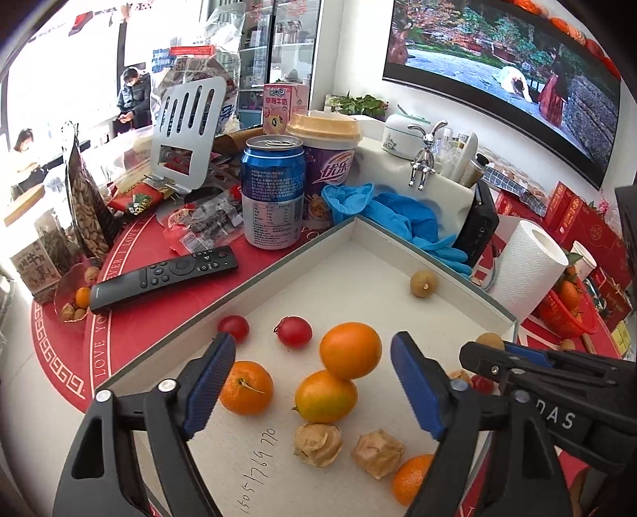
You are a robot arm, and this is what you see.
Q1. If the paper roll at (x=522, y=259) were dragged vertically to the bottom of the photo, would the bottom-left quarter contain it?
A1. no

Q2. If the paper roll and the red cherry tomato at (x=293, y=331) were packed in a box in reverse order from how the photo shows them, which side would the paper roll be on, right or left?
A2. left

